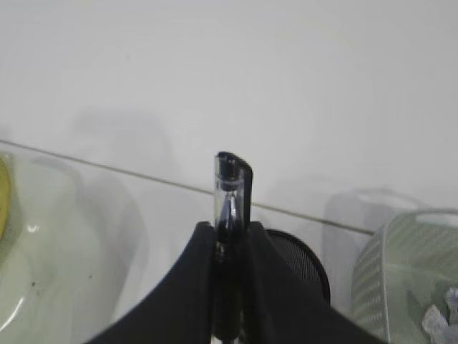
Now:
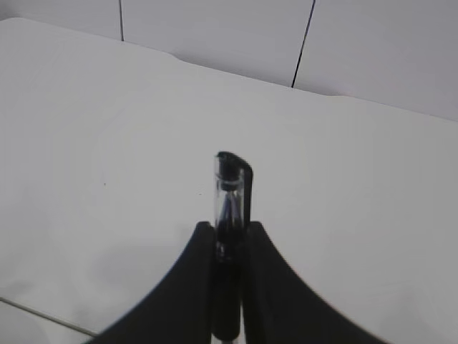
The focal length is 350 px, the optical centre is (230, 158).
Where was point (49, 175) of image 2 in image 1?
[72, 53]
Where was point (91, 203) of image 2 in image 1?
[120, 78]
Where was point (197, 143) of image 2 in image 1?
[201, 11]
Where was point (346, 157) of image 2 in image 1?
[342, 17]
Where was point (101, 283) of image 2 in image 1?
[148, 142]
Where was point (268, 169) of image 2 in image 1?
[271, 35]
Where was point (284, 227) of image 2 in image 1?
[288, 88]
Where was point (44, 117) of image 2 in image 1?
out of view
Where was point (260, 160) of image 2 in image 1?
[262, 26]
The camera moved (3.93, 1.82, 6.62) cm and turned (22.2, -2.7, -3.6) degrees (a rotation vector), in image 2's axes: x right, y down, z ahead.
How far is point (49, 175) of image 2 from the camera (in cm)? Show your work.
Same point in image 1: (72, 53)
Lens distortion: small
With the camera's turn undone = (72, 53) rotated by (-22.2, 2.7, 3.6) degrees = (100, 184)
Parallax in x = 100 - 49 = 51 px
Pixels from centre = 100 - 230 = -130 px
Depth = (focal length · move right - pixels from centre · move ahead) / parallax = (350 · 3.93 - (-130) · 6.62) / 51 = (1375.5 - (-860.6)) / 51 = 2236.1 / 51 = 43.8 cm
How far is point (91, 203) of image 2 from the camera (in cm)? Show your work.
Same point in image 1: (120, 78)
Lens distortion: small
With the camera's turn undone = (120, 78) rotated by (-22.2, 2.7, 3.6) degrees = (140, 209)
Parallax in x = 140 - 91 = 49 px
Pixels from centre = 140 - 230 = -90 px
Depth = (focal length · move right - pixels from centre · move ahead) / parallax = (350 · 3.93 - (-90) · 6.62) / 49 = (1375.5 - (-595.8)) / 49 = 1971.3 / 49 = 40.2 cm
